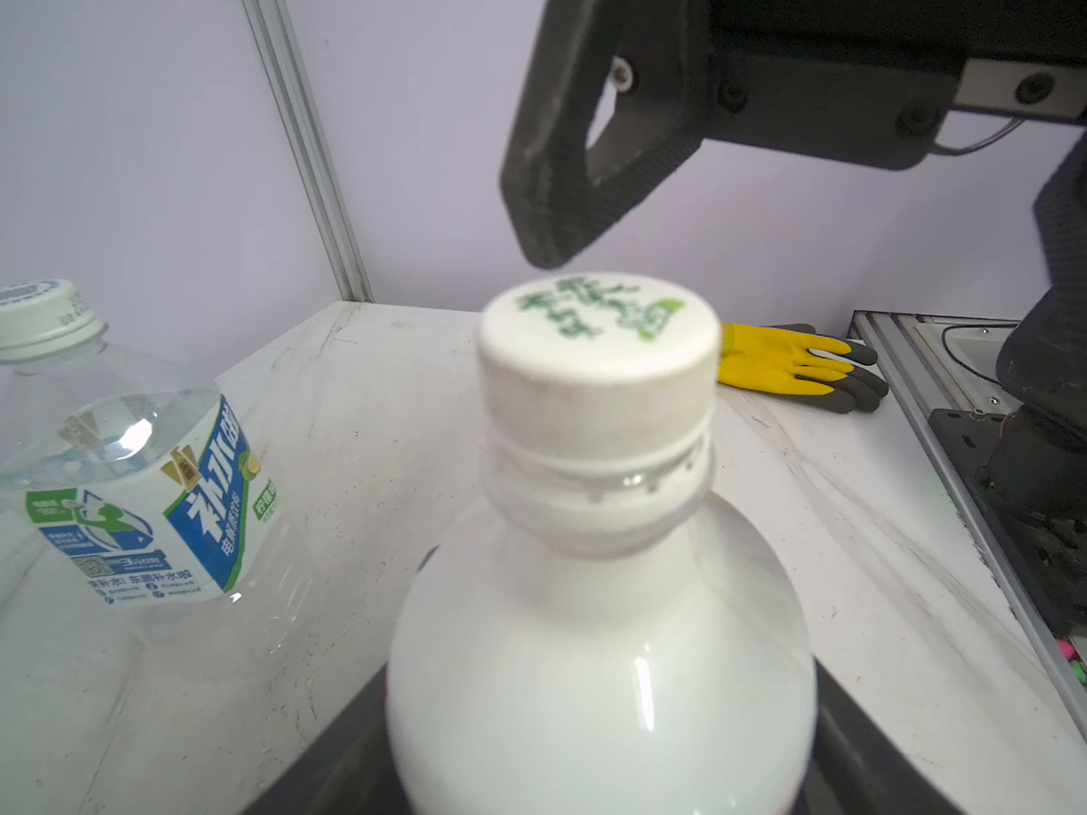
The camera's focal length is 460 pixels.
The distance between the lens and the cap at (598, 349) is 49 millimetres.
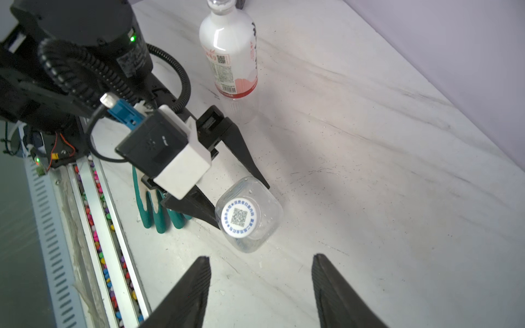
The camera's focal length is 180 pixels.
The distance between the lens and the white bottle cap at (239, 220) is 147 millimetres.
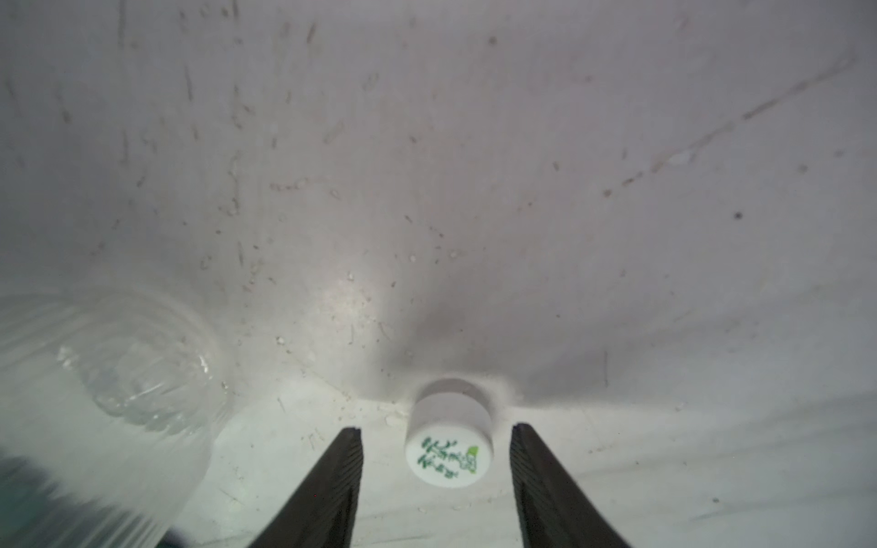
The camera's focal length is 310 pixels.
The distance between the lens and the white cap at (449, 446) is 100 millimetres.
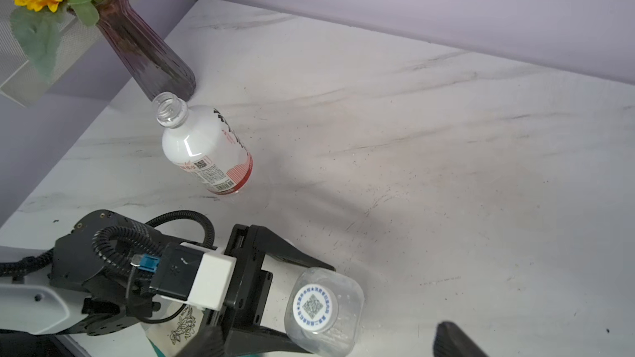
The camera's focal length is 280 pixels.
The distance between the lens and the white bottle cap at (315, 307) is 200 millimetres.
